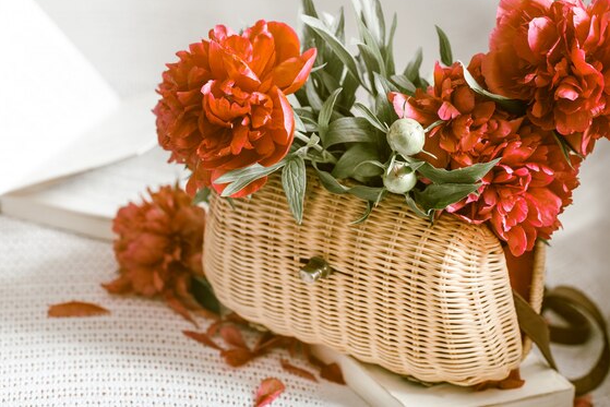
(1) Give an estimate of the distance between the red peony flower seen at [490, 140] and the green leaf seen at [457, 174]. Measure in millimeters.
Solution: 33
(2) Camera-wise, the green leaf seen at [457, 174] or the spot at pixel [67, 63], which is closer?
Solution: green leaf seen at [457, 174]
(3) What is the depth value of the red peony flower seen at [490, 140]? Measure in millimeters.
Solution: 941
(4) which is nearer, the spot at pixel [35, 94] or the spot at pixel [311, 274]
Solution: spot at pixel [311, 274]
